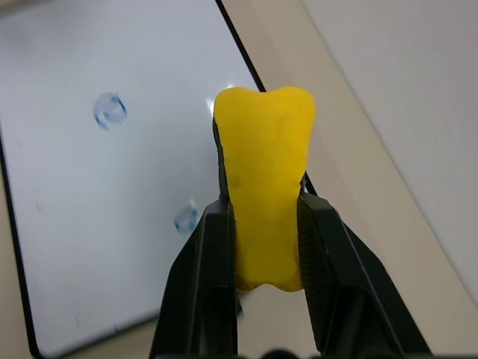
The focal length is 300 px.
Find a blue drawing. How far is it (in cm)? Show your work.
Pixel: (110, 112)
Opposite edges: (95, 117), (123, 103)
Span in the image = √((123 - 95)² + (117 - 103)²) = 31 px
Actual span ≈ 2.2 cm
Distance = focal length · actual span / span in the image = 300 · 2.2 / 31 = 21.3 cm
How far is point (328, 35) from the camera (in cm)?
25.5
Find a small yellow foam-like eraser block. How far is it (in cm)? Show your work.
Pixel: (264, 127)
Opposite edges: (264, 93), (264, 283)
Span in the image = 283 - 93 = 190 px
Actual span ≈ 6.0 cm
Distance = focal length · actual span / span in the image = 300 · 6.0 / 190 = 9.5 cm
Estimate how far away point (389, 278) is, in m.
0.06
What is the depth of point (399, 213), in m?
0.23
